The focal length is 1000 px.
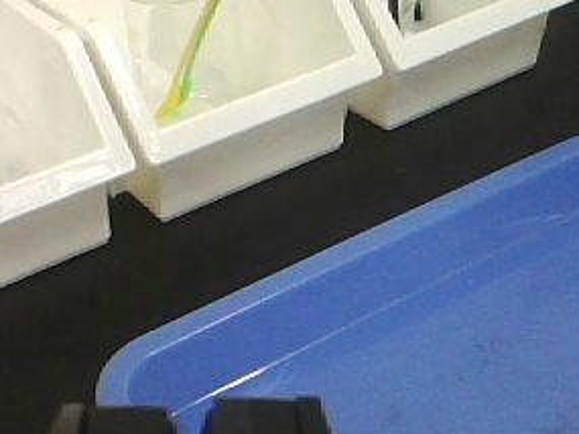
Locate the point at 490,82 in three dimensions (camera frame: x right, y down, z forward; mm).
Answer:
(132, -89, 675)

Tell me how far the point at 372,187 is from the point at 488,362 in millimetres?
155

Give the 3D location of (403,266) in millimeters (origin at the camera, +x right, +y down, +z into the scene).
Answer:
(55, 24, 489)

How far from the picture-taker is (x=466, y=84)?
0.658 m

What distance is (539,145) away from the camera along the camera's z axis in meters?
0.615

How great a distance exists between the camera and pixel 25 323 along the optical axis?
0.495 m

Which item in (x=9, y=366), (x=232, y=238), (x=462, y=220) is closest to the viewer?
(x=9, y=366)

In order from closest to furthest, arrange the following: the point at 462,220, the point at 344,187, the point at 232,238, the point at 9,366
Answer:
the point at 9,366
the point at 462,220
the point at 232,238
the point at 344,187

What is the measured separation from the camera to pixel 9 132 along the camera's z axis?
57.6 cm

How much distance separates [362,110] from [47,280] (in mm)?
235

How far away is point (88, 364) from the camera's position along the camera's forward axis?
0.469 metres

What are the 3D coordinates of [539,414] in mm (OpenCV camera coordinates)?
(103, 83, 431)

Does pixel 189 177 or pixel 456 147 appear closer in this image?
pixel 189 177

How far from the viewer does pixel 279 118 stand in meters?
0.551

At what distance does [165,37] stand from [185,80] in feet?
0.153

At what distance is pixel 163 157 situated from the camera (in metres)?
0.510

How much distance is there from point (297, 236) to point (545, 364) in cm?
15.1

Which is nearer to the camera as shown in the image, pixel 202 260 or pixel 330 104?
pixel 202 260

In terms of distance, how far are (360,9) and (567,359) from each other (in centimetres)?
23.9

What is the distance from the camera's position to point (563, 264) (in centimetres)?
51.5

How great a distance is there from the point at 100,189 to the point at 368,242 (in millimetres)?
144

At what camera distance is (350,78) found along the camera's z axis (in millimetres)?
570
